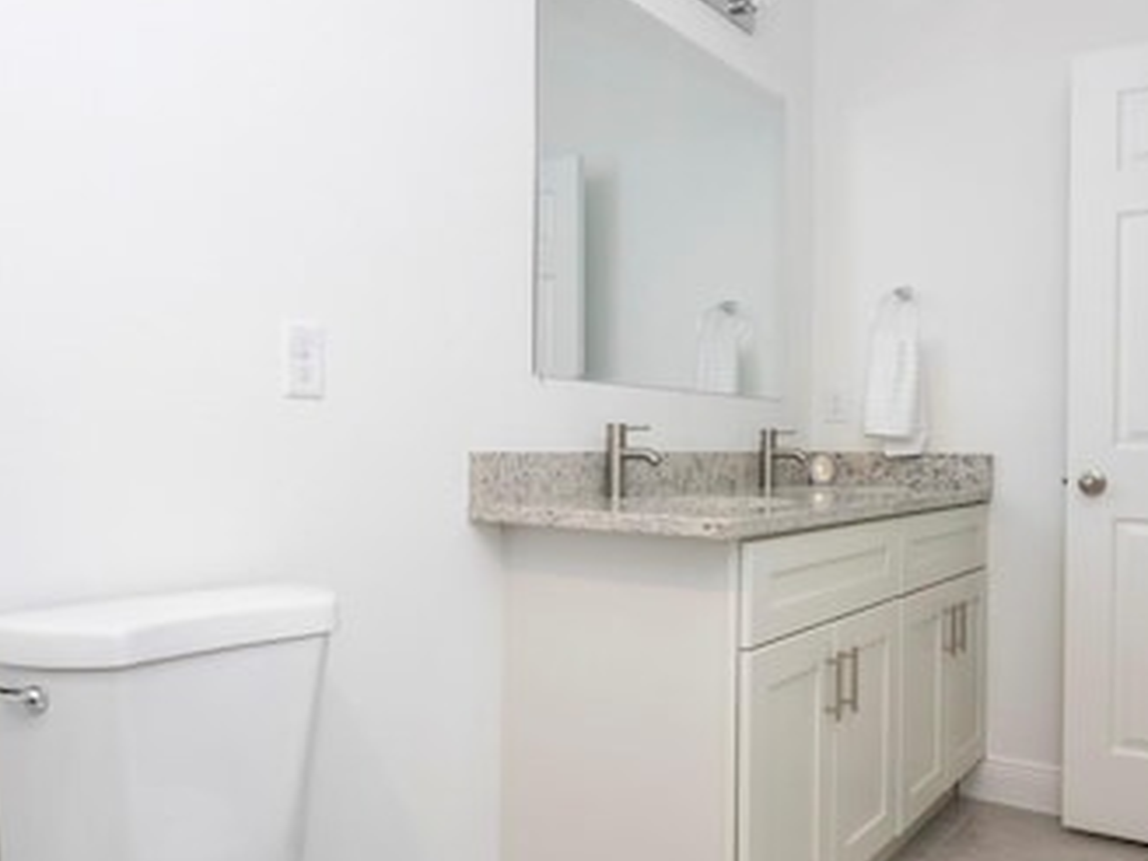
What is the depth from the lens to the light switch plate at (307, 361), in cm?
153.6
